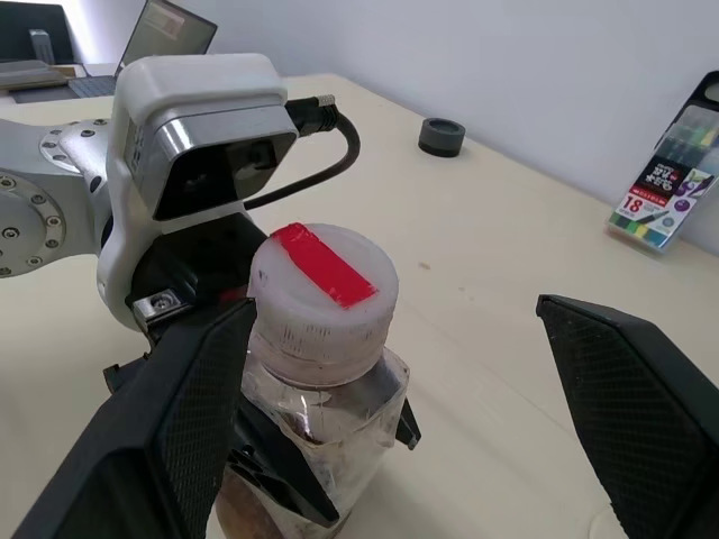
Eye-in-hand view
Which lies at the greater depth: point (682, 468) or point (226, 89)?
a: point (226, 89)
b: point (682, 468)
a
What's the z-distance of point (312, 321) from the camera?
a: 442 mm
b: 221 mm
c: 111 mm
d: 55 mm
c
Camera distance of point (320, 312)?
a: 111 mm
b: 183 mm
a
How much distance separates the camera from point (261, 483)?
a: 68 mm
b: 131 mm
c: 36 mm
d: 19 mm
b
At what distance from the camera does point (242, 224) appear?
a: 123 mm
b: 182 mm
b
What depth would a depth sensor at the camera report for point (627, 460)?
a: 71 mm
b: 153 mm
a
